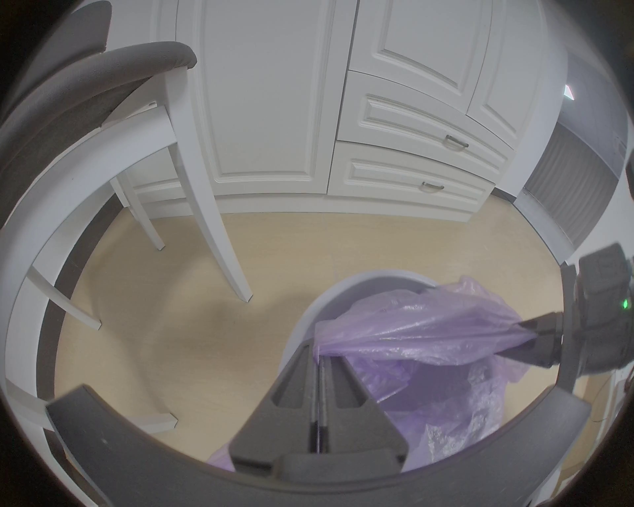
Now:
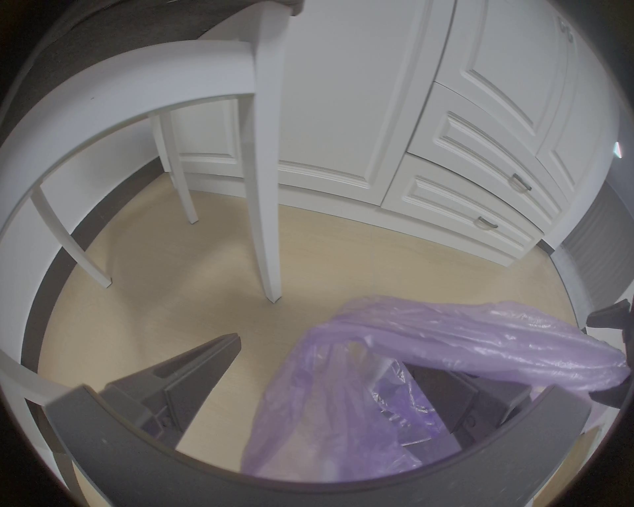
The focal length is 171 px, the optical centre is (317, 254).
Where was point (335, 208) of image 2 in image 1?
[286, 204]
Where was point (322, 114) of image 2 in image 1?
[253, 124]
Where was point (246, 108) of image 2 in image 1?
[174, 152]
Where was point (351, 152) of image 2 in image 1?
[287, 152]
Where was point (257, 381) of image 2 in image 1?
[248, 373]
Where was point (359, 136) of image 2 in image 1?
[290, 136]
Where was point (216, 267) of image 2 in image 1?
[190, 284]
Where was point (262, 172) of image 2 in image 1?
[200, 196]
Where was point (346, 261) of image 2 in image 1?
[305, 250]
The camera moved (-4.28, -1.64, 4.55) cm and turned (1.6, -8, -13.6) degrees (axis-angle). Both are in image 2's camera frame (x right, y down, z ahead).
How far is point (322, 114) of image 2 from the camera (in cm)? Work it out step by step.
Match in image 1: (253, 124)
Lens distortion: too large to triangulate
Depth by eye ≈ 32.7 cm
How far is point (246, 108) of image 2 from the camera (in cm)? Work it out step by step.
Match in image 1: (174, 152)
Lens distortion: too large to triangulate
Depth by eye ≈ 9.6 cm
